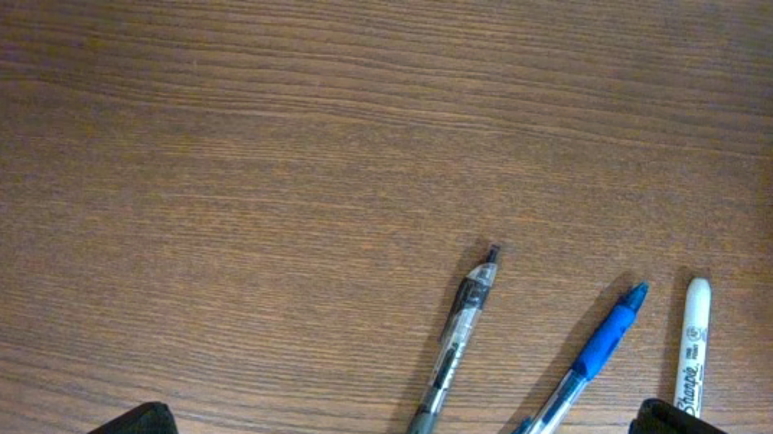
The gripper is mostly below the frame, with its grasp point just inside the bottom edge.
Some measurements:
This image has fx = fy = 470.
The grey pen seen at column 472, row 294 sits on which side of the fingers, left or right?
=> right
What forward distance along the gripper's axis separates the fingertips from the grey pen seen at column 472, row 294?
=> 5.2 in
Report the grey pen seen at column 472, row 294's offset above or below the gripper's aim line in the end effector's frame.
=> down: 1.8 in
